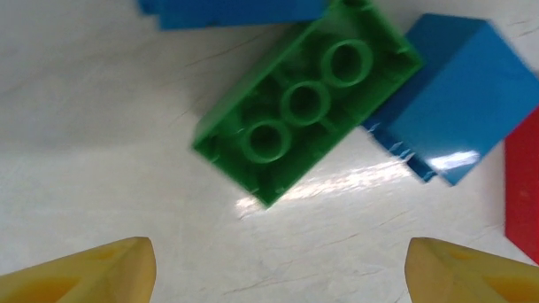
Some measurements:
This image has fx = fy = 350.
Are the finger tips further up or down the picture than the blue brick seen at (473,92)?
In the picture, the finger tips appear further down.
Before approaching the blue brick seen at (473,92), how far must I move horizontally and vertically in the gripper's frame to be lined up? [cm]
Shift 5.2 cm right and 3.9 cm up.
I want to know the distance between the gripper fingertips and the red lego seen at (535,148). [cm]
10.2 cm.
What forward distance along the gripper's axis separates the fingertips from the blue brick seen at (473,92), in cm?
Approximately 2.0 cm.
